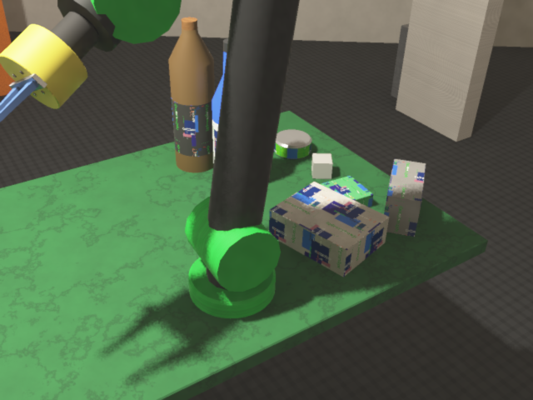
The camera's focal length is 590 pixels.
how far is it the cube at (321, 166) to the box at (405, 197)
Approximately 0.7 feet
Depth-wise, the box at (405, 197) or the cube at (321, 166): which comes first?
The box
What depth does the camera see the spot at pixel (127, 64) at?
Approximately 12.2 feet
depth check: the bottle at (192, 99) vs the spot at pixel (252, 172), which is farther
The bottle at (192, 99)
